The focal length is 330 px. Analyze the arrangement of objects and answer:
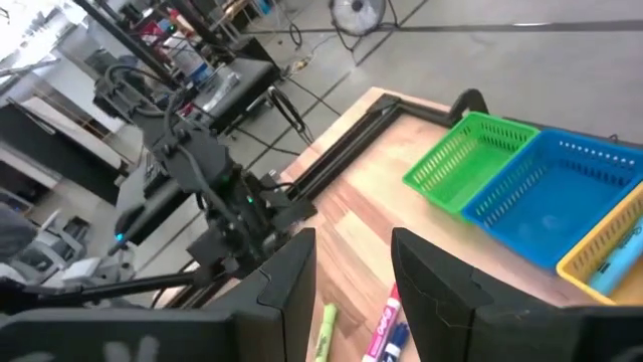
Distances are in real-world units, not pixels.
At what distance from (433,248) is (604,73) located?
194.8 cm

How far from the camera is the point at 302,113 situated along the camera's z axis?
308.9 centimetres

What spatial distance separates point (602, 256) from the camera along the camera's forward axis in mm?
311

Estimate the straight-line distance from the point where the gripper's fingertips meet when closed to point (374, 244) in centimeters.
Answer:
41.6

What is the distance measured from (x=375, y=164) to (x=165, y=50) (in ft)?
3.41

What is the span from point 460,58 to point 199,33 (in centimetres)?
169.1

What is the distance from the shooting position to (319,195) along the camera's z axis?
67.4 centimetres

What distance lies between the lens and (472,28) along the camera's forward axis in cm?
235.8

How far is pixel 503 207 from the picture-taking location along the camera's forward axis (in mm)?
411

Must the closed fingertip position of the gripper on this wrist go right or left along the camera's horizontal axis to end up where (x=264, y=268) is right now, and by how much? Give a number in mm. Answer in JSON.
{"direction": "left", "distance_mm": 24}

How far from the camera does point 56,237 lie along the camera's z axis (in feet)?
10.02

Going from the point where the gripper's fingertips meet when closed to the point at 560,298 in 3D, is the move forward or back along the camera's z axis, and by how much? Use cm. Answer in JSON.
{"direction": "forward", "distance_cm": 22.0}

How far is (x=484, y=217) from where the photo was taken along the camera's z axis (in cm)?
40.5

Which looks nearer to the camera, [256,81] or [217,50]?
[256,81]

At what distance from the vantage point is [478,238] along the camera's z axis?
1.378ft

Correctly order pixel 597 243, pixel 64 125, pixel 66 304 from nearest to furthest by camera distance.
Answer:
pixel 597 243, pixel 66 304, pixel 64 125

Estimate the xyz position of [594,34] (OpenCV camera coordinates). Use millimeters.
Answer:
(1396, -760, 1663)

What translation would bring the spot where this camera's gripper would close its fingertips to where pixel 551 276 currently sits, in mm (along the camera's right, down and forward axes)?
(234, 82, 237)

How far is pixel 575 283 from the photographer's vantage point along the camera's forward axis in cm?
28.2

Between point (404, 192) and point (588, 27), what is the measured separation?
1.92 m

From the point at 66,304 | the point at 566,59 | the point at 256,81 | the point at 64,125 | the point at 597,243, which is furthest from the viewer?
the point at 64,125

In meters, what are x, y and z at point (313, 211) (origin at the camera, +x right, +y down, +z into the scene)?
(-0.011, 0.035, 0.397)

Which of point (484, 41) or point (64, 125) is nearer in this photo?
point (484, 41)

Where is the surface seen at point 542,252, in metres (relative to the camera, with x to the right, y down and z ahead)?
(0.245, 0.079, 0.362)

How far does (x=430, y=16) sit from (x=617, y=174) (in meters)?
2.96

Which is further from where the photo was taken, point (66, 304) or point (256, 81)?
point (256, 81)

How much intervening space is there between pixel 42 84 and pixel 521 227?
5216 millimetres
